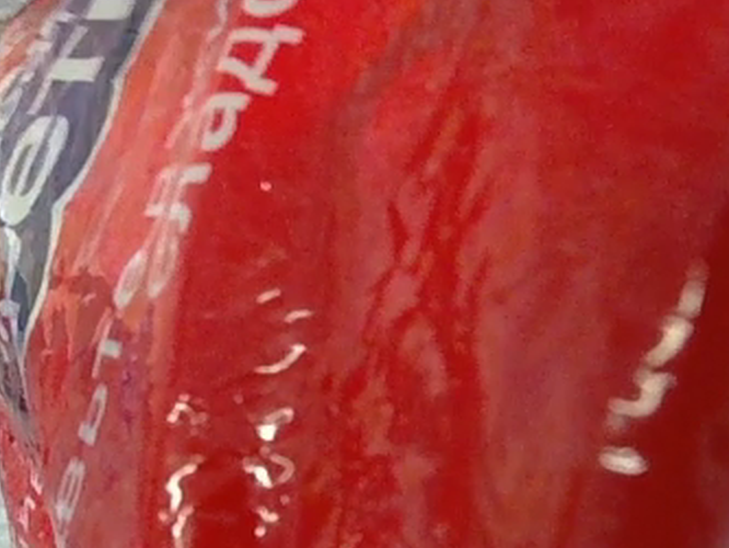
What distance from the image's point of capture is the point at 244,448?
59mm

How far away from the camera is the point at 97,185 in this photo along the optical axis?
0.257ft

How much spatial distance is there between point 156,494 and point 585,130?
3.8 cm

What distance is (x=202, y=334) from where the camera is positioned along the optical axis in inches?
2.41

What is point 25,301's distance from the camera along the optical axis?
8.4 centimetres

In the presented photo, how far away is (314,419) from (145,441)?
12mm

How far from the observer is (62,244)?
0.080m

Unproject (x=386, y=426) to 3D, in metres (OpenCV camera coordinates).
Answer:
(0.001, 0.010, 0.057)

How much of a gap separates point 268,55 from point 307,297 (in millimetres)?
21

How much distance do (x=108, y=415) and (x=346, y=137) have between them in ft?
0.092

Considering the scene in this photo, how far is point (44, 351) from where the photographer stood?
7.6 centimetres

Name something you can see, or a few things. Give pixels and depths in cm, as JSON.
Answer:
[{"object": "red packet", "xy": [465, 268], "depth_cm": 5.8}]

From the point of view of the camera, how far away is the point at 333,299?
0.200 feet

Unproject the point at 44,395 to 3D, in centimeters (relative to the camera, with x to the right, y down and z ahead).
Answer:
(-2.8, 1.1, 7.4)

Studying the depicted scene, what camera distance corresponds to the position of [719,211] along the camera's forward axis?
0.185 feet
